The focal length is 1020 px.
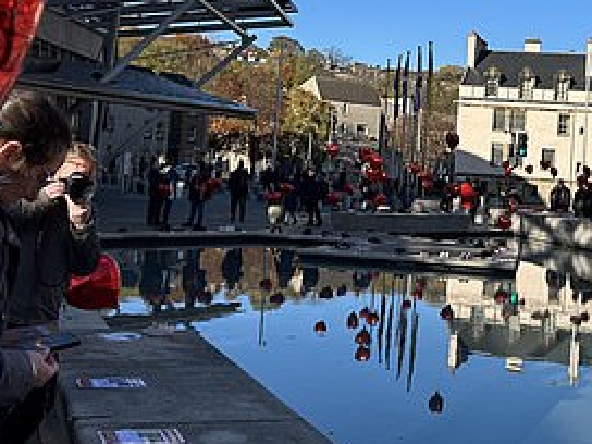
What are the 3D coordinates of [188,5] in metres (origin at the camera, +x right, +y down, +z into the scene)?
(-2.43, -4.92, 23.19)

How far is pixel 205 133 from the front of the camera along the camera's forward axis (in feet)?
210

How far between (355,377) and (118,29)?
64.6 feet

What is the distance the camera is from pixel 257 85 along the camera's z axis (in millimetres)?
78577

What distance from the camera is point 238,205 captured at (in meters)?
28.7

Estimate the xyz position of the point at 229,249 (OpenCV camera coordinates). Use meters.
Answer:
(-1.35, 0.54, 21.57)

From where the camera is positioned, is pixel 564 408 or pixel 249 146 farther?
pixel 249 146

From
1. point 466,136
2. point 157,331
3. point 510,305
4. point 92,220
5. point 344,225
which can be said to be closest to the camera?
point 92,220

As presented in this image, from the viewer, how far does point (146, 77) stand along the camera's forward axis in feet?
84.6

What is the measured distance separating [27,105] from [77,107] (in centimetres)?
2685

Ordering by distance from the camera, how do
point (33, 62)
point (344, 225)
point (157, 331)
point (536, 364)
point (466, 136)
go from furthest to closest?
1. point (466, 136)
2. point (344, 225)
3. point (33, 62)
4. point (536, 364)
5. point (157, 331)

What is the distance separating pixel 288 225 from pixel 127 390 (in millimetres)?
20932

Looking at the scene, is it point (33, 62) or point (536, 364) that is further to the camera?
point (33, 62)

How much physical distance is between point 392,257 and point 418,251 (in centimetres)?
131

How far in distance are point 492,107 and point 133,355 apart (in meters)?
64.9

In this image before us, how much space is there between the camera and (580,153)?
69.5 m

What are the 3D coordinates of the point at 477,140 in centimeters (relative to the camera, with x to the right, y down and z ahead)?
(1275, -572, 7052)

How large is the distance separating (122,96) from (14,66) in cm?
2004

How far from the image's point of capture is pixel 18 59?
2.11m

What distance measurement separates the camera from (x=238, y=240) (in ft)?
75.3

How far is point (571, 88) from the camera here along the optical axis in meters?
71.0

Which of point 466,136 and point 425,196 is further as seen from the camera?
point 466,136

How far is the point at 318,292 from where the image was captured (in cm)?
1572
